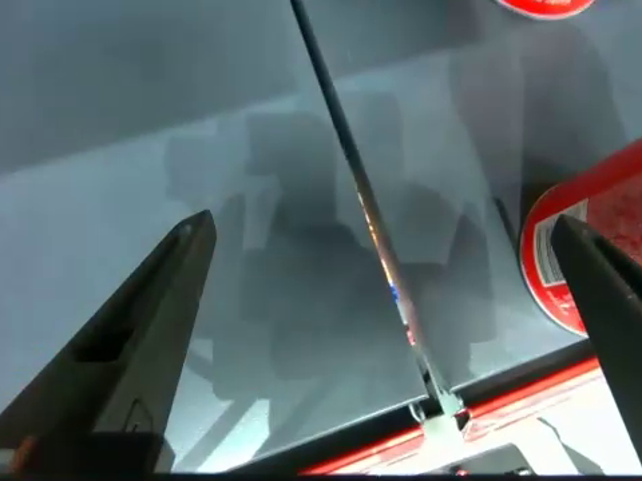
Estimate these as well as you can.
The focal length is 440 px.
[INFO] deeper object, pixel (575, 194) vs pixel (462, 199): Pixel (462, 199)
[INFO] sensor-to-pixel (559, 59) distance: 19.8cm
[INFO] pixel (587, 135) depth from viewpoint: 19.0cm
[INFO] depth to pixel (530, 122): 19.1cm
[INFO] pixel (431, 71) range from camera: 19.7cm
